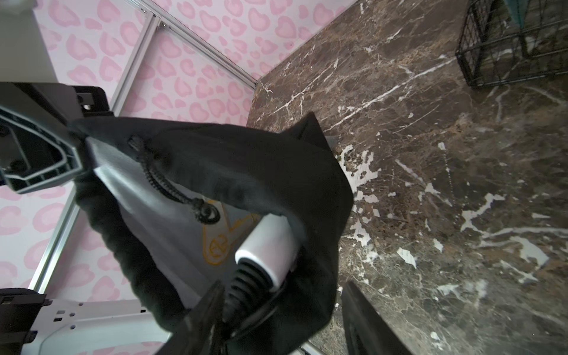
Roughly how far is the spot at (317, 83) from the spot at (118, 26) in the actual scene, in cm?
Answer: 63.7 centimeters
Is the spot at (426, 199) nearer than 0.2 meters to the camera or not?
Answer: nope
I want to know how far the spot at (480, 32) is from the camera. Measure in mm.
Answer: 266 millimeters
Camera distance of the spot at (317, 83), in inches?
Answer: 20.4 inches
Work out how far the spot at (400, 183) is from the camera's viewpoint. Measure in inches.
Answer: 11.6 inches
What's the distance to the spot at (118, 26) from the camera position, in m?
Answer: 0.609 meters
